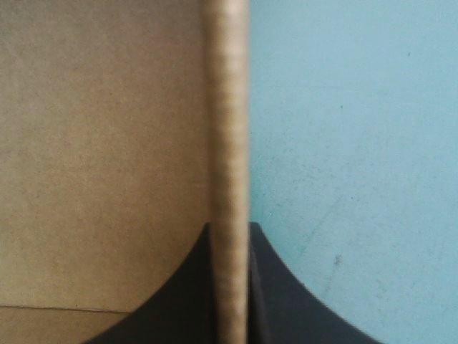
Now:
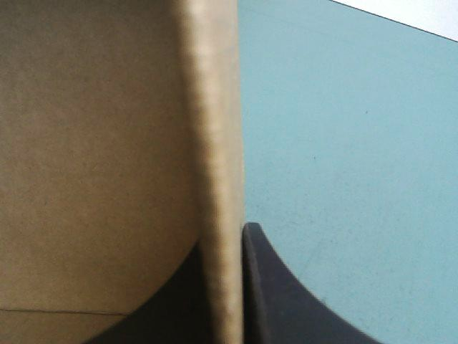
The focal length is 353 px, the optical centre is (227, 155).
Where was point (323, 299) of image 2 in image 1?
[338, 257]
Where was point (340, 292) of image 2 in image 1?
[358, 251]
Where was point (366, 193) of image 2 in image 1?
[398, 146]
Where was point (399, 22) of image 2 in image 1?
out of view
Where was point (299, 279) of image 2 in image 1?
[313, 234]
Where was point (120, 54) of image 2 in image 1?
out of view
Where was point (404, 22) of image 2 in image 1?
out of view
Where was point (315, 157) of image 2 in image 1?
[342, 105]
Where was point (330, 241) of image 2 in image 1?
[352, 197]
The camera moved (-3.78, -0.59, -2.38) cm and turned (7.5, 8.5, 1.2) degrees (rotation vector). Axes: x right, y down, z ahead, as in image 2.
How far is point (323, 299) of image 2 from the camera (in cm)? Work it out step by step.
Match in image 1: (338, 257)
Lens distortion: small
Without the rotation = (338, 257) rotated by (-7.5, -8.5, -1.2) degrees = (289, 303)
Parallax in x = 289 - 323 = -34 px
Pixels from centre = 289 - 227 = 62 px
Depth = (focal length · move right - pixels from centre · move ahead) / parallax = (353 · (-3.78) - 62 · (-2.38)) / (-34) = (-1334.34 - (-147.56)) / (-34) = -1186.78 / (-34) = 34.9 cm
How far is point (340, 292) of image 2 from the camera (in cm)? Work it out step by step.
Match in image 1: (358, 251)
Lens distortion: small
Without the rotation = (358, 251) rotated by (-7.5, -8.5, -1.2) degrees = (308, 295)
Parallax in x = 308 - 340 = -32 px
Pixels from centre = 308 - 227 = 81 px
Depth = (focal length · move right - pixels from centre · move ahead) / parallax = (353 · (-3.78) - 81 · (-2.38)) / (-32) = (-1334.34 - (-192.78)) / (-32) = -1141.56 / (-32) = 35.7 cm
